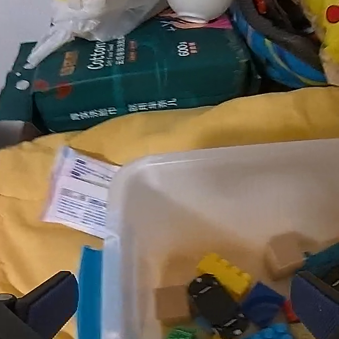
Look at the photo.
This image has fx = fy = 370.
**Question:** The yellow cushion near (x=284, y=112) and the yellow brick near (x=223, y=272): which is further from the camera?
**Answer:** That would be the yellow cushion.

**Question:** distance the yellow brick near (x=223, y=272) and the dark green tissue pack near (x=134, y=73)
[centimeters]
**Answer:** Approximately 24.5 centimetres.

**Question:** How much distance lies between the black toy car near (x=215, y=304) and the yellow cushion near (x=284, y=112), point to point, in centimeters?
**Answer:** Around 21.9 centimetres, point to point.

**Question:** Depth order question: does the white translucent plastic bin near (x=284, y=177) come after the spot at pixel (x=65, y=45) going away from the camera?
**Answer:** no

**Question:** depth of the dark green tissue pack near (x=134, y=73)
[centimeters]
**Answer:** Maybe 42.3 centimetres.

